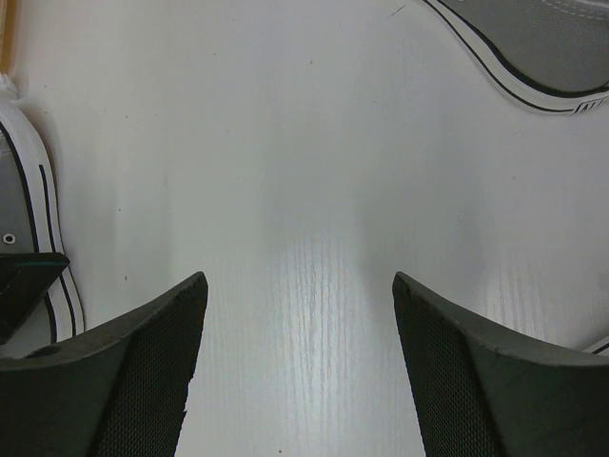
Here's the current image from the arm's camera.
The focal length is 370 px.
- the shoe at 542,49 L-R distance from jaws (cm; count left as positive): -11.0
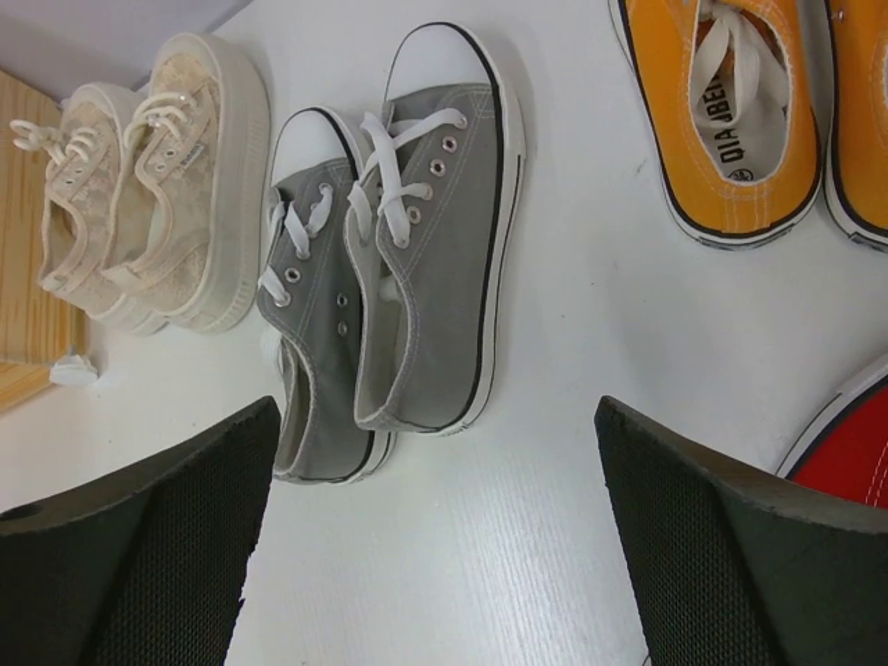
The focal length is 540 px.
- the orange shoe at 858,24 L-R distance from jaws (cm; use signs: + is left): -16.2
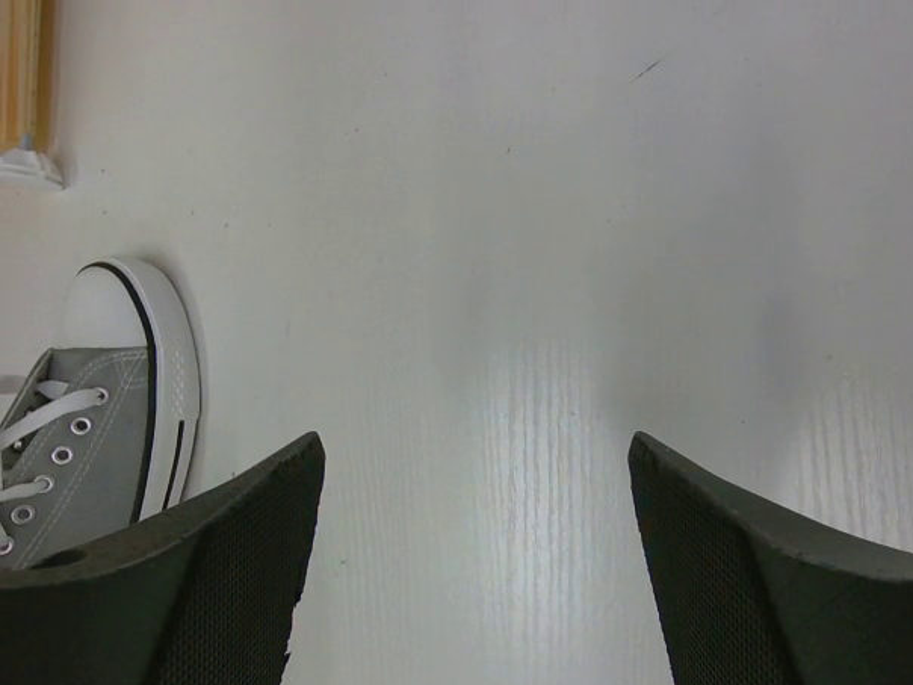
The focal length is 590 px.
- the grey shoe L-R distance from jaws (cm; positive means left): 19.9
